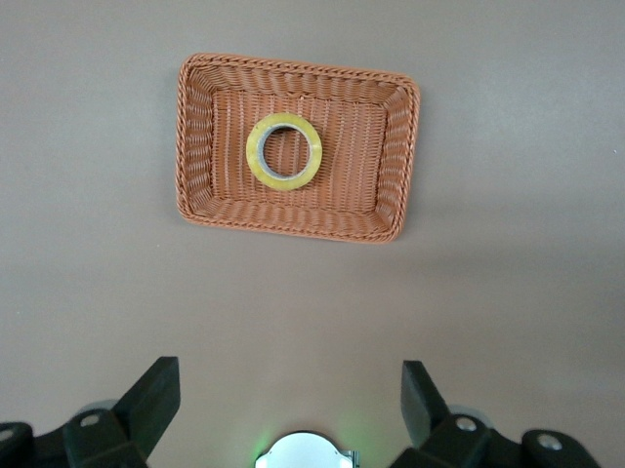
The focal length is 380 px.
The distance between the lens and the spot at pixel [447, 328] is 66.8 cm.
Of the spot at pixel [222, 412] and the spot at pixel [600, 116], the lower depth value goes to the spot at pixel [600, 116].
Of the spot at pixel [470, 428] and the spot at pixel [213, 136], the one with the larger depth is the spot at pixel [213, 136].
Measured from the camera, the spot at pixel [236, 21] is 57.4 cm away.
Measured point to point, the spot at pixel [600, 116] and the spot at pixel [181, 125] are 64.5 cm apart.
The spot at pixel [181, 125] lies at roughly 54.9 cm from the camera.
